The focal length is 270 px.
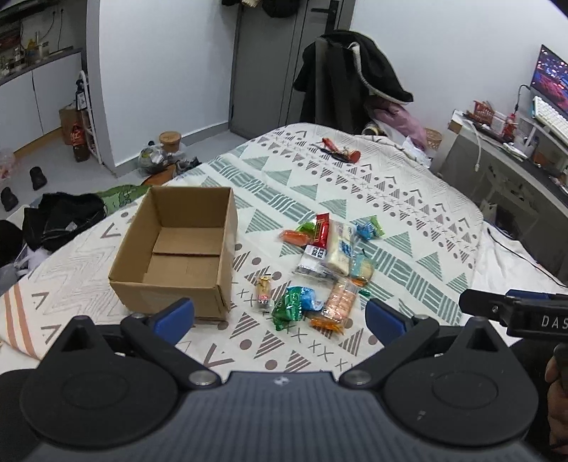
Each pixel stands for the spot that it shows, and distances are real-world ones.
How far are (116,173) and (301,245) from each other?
4.476 ft

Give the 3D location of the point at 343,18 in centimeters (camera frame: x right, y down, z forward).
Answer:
(32.7, -111.8, 98.2)

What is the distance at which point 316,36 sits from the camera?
1.134 m

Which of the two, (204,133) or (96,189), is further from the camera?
(204,133)

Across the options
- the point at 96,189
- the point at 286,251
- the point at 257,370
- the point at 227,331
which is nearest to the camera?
the point at 257,370

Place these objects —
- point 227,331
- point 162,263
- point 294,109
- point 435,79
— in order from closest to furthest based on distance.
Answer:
point 227,331, point 162,263, point 435,79, point 294,109

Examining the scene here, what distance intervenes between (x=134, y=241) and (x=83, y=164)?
5.235 ft

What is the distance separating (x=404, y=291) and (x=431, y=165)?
670 mm

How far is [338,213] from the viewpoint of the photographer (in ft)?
1.915

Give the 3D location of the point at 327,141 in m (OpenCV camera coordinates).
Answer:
(0.156, -0.312, 0.820)

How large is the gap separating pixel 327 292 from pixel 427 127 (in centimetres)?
109.2

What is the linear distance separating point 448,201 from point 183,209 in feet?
2.382

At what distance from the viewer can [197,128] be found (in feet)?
5.496

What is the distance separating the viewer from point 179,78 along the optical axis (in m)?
1.309

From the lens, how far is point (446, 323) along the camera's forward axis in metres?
0.400

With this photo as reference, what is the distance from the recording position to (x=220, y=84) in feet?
5.211

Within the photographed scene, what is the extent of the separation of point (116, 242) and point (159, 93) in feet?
4.085

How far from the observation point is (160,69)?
1.173 metres

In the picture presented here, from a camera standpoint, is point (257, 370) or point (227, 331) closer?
point (257, 370)

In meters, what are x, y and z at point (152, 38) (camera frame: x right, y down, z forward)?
(-0.689, -1.063, 0.997)

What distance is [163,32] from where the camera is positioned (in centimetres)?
101.7

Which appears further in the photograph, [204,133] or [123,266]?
[204,133]

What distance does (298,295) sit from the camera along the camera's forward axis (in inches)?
14.65
